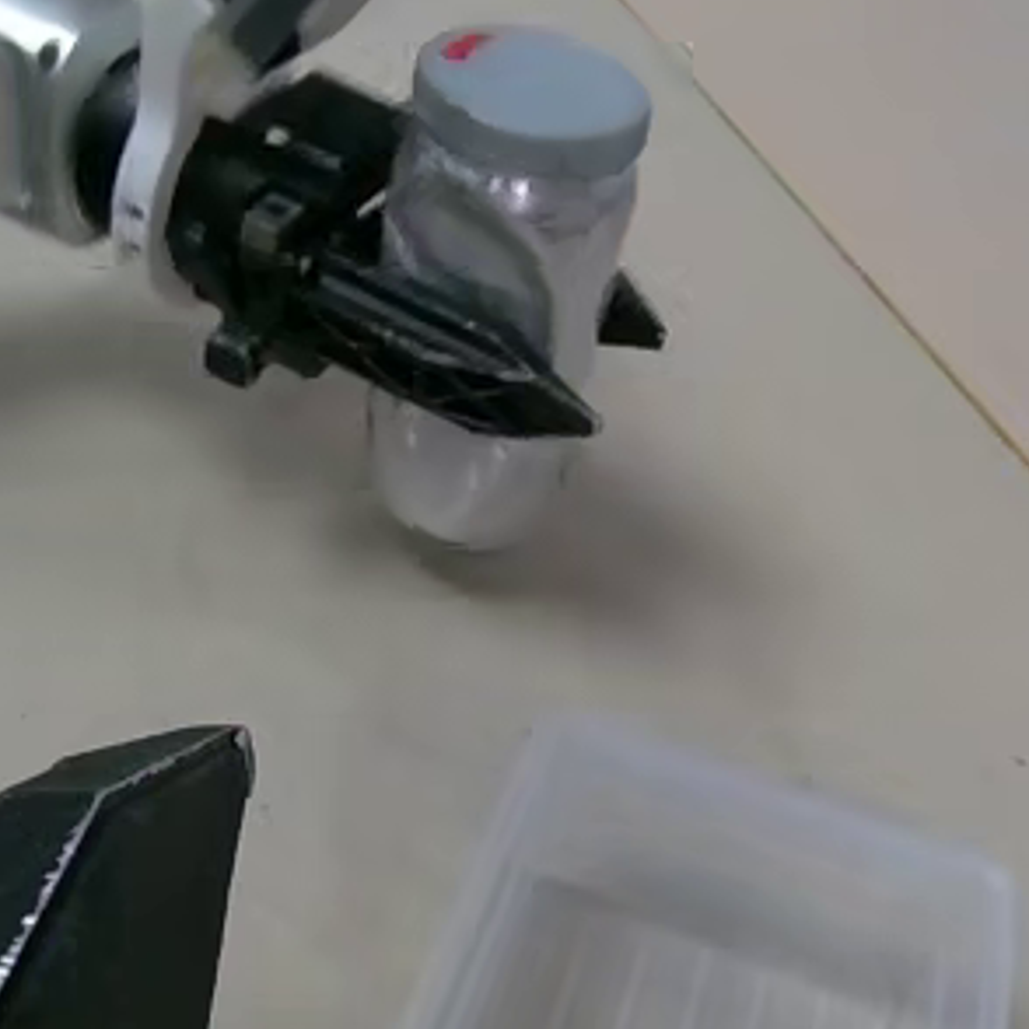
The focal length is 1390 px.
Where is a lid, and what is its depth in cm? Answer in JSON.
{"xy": [523, 99], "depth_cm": 29.0}
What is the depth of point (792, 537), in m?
0.41
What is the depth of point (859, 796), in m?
0.35
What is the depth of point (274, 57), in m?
0.31
